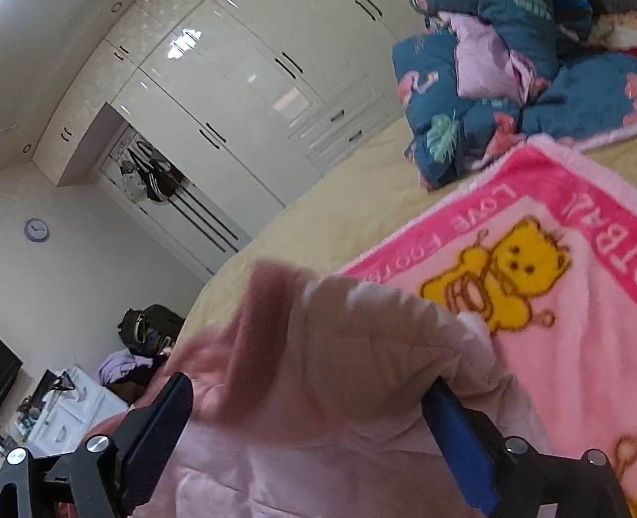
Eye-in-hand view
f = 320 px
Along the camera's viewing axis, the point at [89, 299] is 2.0m out.
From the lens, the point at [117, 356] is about 1.6m away.
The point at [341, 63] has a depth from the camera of 2.1m.
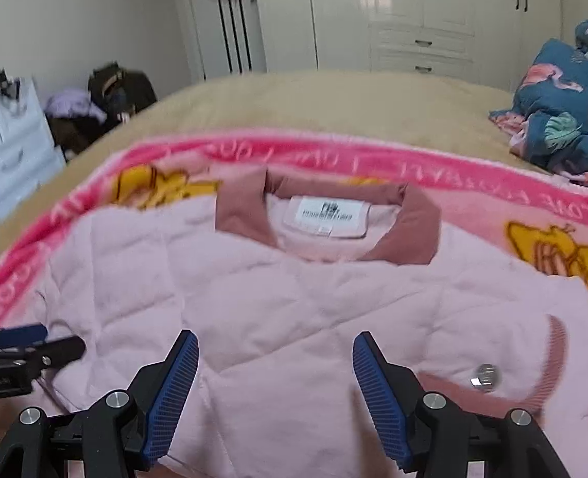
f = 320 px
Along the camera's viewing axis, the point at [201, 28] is 2.6m out.
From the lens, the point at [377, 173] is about 0.5m away.
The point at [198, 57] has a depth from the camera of 2.8m.
